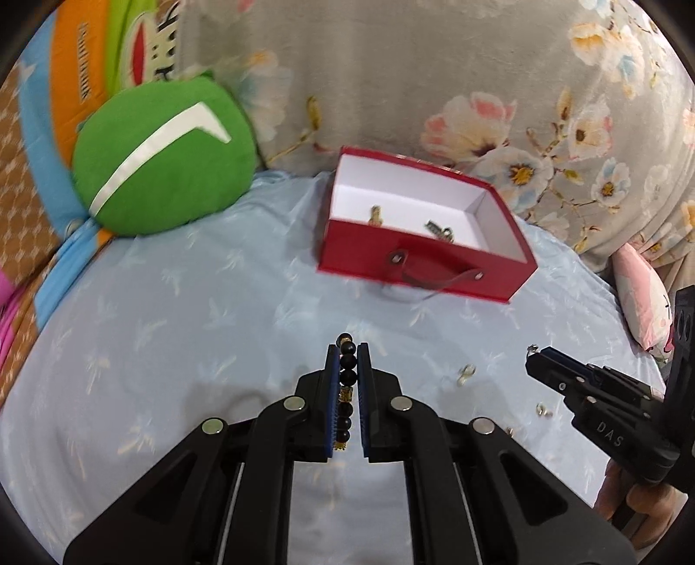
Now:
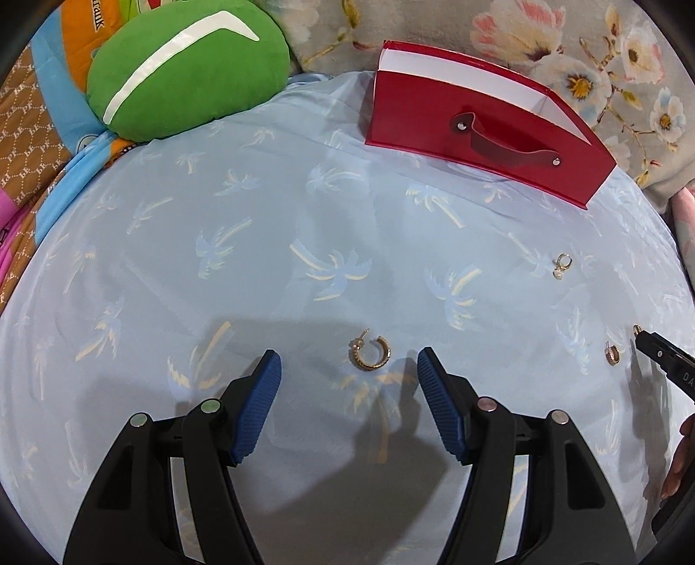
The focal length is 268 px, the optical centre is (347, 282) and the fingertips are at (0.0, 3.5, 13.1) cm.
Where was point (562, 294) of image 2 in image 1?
[464, 396]
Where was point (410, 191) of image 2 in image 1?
[349, 327]
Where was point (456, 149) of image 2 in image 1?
[392, 274]
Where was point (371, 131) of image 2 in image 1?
[322, 260]
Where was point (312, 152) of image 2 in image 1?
[275, 286]
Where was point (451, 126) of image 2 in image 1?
[387, 259]
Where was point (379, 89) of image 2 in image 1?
[329, 233]
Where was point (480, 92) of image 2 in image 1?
[412, 234]
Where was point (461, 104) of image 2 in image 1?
[396, 243]
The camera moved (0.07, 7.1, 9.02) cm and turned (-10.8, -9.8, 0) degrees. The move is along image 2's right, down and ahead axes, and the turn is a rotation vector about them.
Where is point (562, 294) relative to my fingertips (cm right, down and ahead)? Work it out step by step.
Same point in image 1: (464, 396)
Lens distortion: too large to triangulate
Depth by eye ~ 16.3 cm
Right of the camera ~ 17.2 cm
Down from the camera ~ 1.0 cm
From the fingertips = (right, down, depth) - fingertips = (17.2, 1.0, 16.3) - (0.0, 3.5, 13.1) = (17.2, -2.5, 3.2) cm
Between the fingers? no
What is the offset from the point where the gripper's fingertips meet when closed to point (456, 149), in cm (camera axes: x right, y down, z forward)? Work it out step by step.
Same point in image 1: (392, 274)
Lens distortion: too large to triangulate
Depth by eye ~ 25.6 cm
Right of the camera ~ 12.2 cm
Down from the camera ~ -14.9 cm
From the fingertips = (right, down, depth) - fingertips = (12.2, -14.9, 25.6) - (0.0, 3.5, 13.1) = (12.2, -18.4, 12.5) cm
Between the fingers? no
